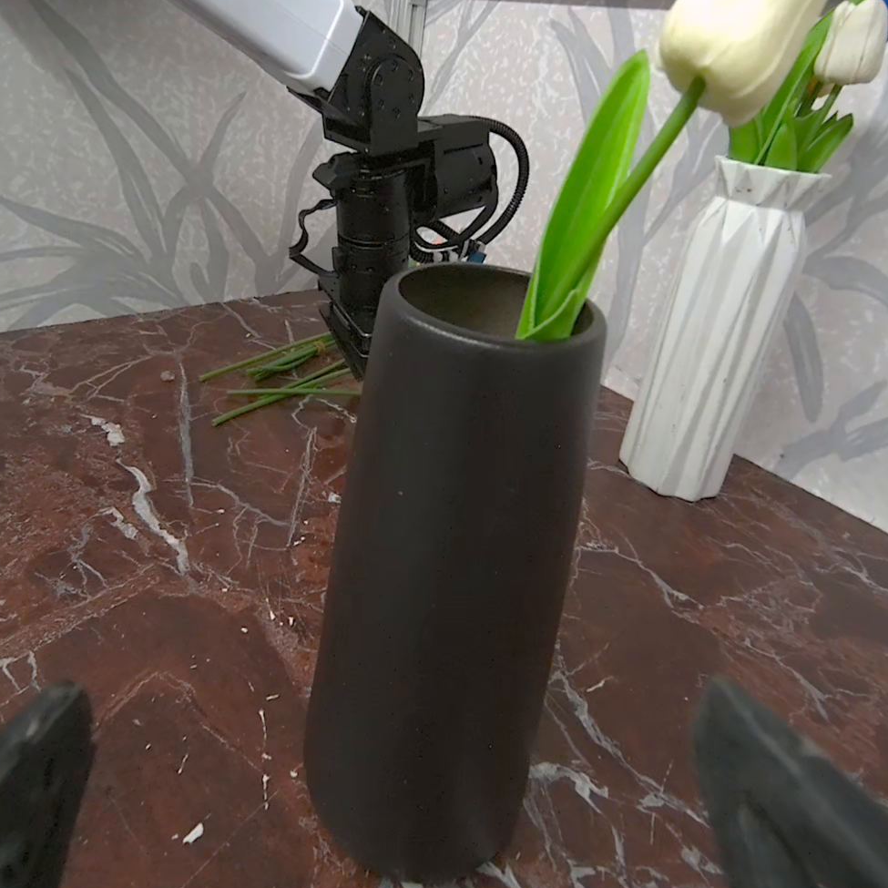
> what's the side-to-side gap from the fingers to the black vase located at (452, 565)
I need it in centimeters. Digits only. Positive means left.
-2.2
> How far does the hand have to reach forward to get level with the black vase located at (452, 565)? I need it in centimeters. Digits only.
8.0
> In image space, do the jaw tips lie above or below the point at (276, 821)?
above
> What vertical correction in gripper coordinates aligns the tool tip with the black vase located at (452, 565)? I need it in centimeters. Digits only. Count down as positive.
5.0
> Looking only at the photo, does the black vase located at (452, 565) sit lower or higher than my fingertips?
higher
